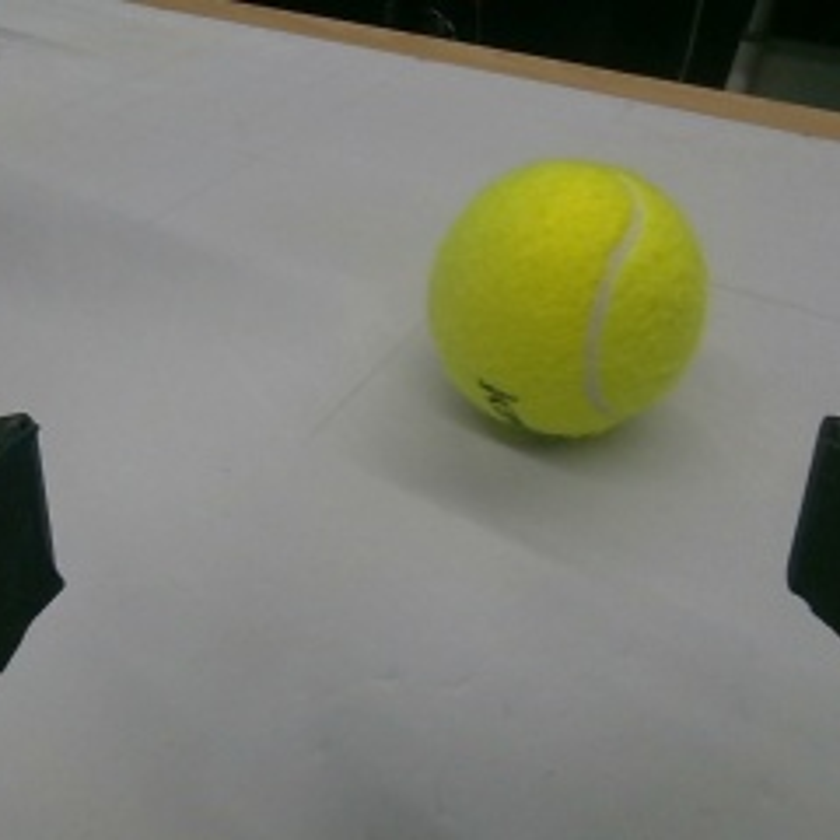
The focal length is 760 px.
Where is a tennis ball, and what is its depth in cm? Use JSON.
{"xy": [572, 271], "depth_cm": 15.7}
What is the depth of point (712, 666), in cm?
15.3
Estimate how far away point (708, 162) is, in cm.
32.2
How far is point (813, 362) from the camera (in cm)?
22.4
